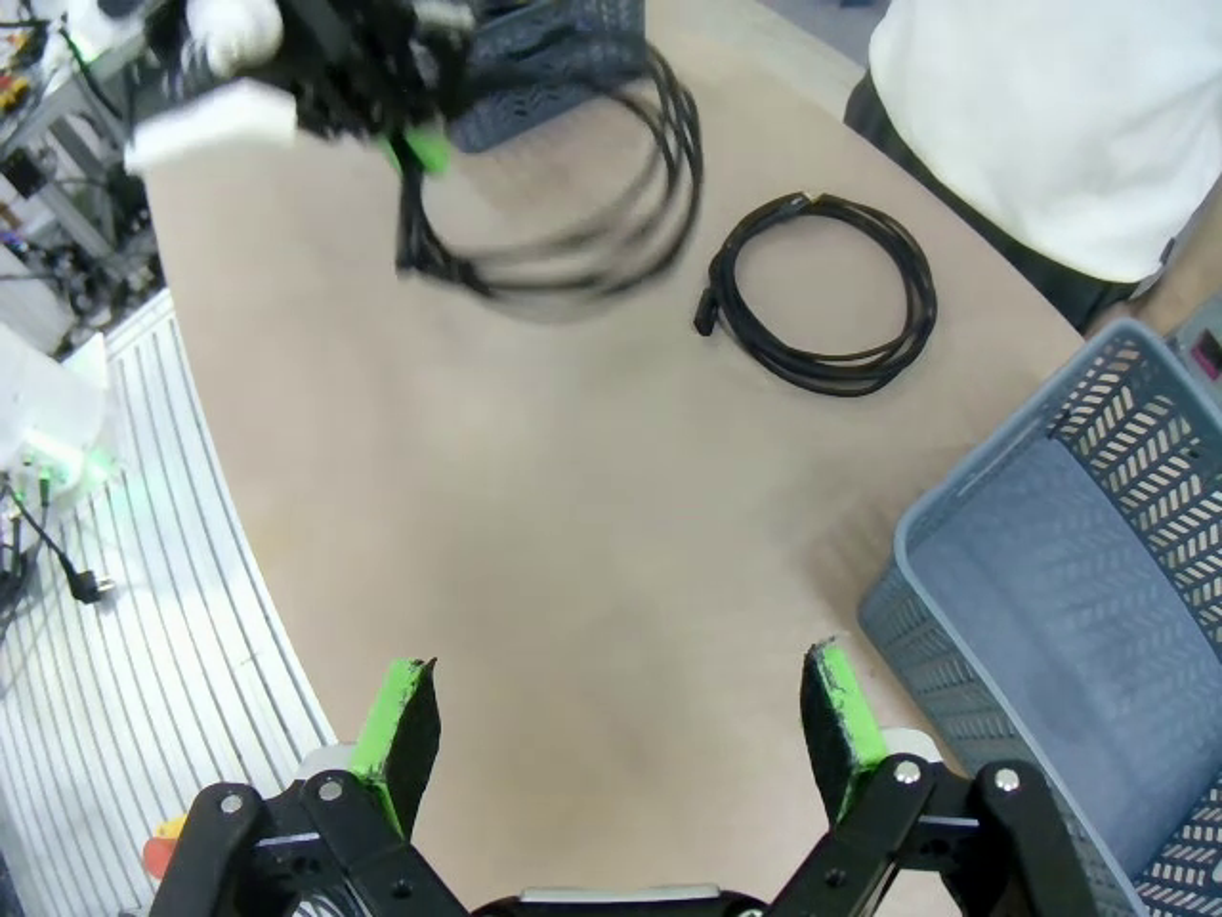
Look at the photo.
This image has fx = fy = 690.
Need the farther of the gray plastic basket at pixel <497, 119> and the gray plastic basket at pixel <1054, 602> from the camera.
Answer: The gray plastic basket at pixel <497, 119>.
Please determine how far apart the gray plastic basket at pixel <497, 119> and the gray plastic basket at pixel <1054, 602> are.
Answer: 22.6 inches.
